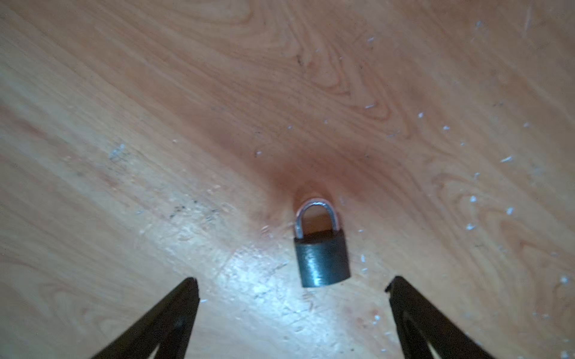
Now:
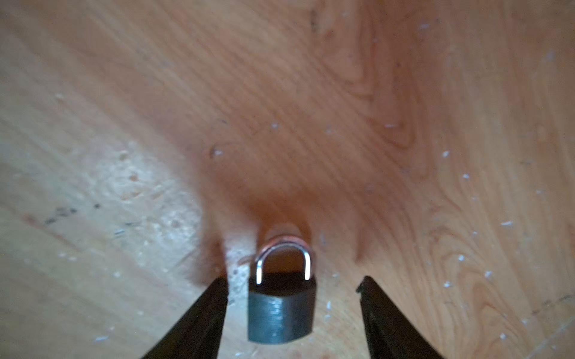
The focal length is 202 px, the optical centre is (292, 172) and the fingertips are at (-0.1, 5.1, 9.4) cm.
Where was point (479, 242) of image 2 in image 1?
[486, 181]
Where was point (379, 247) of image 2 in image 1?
[391, 200]
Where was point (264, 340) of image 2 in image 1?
[313, 284]
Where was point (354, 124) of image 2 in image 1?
[342, 113]
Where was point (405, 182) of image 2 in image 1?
[394, 143]
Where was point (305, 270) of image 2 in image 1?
[333, 224]
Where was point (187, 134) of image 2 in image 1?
[239, 145]
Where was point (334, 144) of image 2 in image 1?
[331, 129]
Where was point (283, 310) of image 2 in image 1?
[321, 254]
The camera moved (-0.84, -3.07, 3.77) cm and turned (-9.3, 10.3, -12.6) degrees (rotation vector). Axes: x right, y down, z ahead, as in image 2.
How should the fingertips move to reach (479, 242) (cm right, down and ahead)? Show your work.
Match in image 1: (486, 181)
Lens distortion: small
Without the rotation = (486, 181) rotated by (9.3, -10.3, 12.6) degrees = (423, 182)
Shift in y = 182 − 242 = -60 px
Pixels from centre = 182 − 172 = 10 px
Depth = (focal length × move down − pixels from centre × move ahead) / shift = (202 × (-3.07) − 10 × 3.77) / (-60) = (-620.14 − 37.7) / (-60) = -657.84 / (-60) = 11.0 cm
Right of the camera ≈ 10.2 cm
Down from the camera ≈ 3.6 cm
Offset = (right, down, depth) − fingertips = (10.2, 3.6, 11.0) − (-0.1, 5.1, 9.4) = (10.3, -1.5, 1.6) cm
If I closed now, would that point be between the fingertips? no
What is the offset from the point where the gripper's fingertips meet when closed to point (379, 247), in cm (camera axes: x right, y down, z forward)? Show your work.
Match in image 1: (391, 200)
Lens distortion: small
Without the rotation = (391, 200) rotated by (9.3, -10.3, 12.6) degrees = (344, 182)
Shift in y = 182 − 247 = -65 px
Pixels from centre = 182 − 172 = 10 px
Depth = (focal length × move down − pixels from centre × move ahead) / shift = (202 × (-3.07) − 10 × 3.77) / (-65) = (-620.14 − 37.7) / (-65) = -657.84 / (-65) = 10.1 cm
Right of the camera ≈ 4.4 cm
Down from the camera ≈ 3.5 cm
Offset = (right, down, depth) − fingertips = (4.4, 3.5, 10.1) − (-0.1, 5.1, 9.4) = (4.5, -1.6, 0.7) cm
If I closed now, would that point be between the fingertips? maybe
